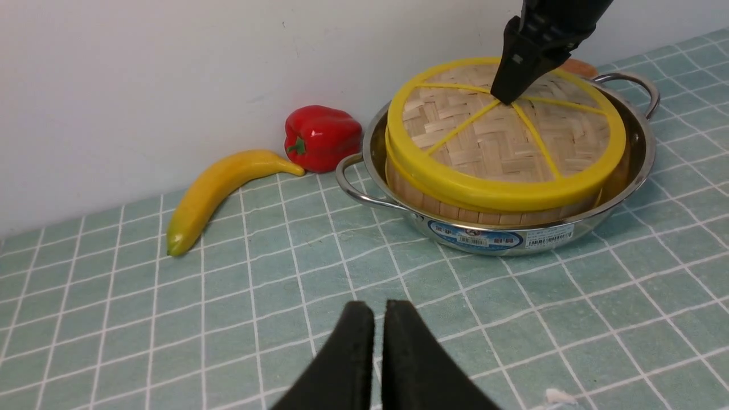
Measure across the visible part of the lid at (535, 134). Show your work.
Actual span: about 21.9 cm
Endpoints: (388, 132), (625, 136)
Span in pixels = sqrt((625 - 388)^2 + (136 - 132)^2) = 237 px
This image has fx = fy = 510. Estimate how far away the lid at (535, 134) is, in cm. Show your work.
Distance from the camera = focal length * actual span / span in pixels = 510 * 21.9 / 237 = 47.1 cm
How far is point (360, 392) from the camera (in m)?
0.079
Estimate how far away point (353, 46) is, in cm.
59.8
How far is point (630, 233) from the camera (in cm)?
49.4
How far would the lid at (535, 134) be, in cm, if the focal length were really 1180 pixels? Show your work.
Distance from the camera = focal length * actual span / span in pixels = 1180 * 21.9 / 237 = 109.0 cm
